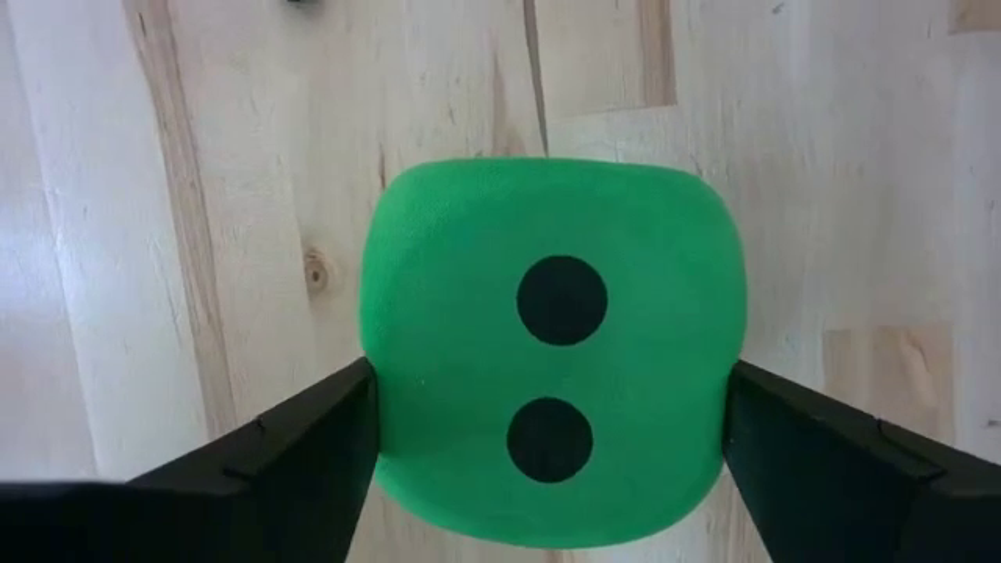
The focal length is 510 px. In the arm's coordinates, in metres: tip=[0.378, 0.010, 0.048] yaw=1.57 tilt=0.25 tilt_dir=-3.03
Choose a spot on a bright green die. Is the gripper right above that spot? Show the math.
Bright green die: pixel (546, 344)
Going straight down, the gripper lands at: (551, 374)
Gap right in the picture ≈ -0.001 m
Gap up in the picture ≈ 0.009 m
Picture right, in the arm's axes = (cos(yaw), sin(yaw)) = (cos(1.57), sin(1.57)) = (0.001, 1.000)
Picture up, in the arm's axes = (-sin(yaw), cos(yaw)) = (-1.000, 0.001)
Move = gap right * picture right + gap up * picture up = -0.001 * (0.001, 1.000) + 0.009 * (-1.000, 0.001) = (-0.009, -0.001) m
New position = tip + move = (0.378, 0.010) + (-0.009, -0.001) = (0.369, 0.009) m
Length of the move = sqrt((-0.009)^2 + (-0.001)^2) = 0.009 m
Lined up (within 0.02 m)? 0.009 < 0.02, so yes
